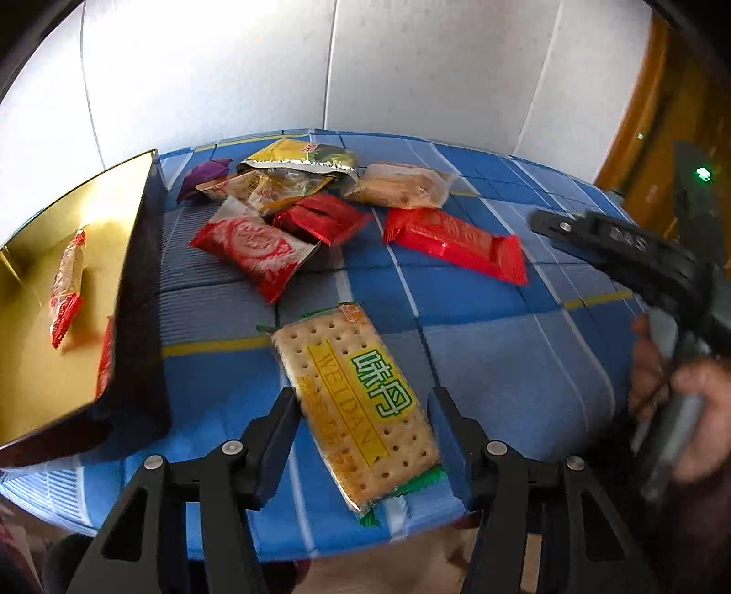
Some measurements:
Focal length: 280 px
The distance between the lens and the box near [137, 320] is 10cm.
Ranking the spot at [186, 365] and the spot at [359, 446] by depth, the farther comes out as the spot at [186, 365].
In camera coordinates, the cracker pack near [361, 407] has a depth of 11cm.
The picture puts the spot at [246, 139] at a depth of 31cm.
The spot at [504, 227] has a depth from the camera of 24cm.
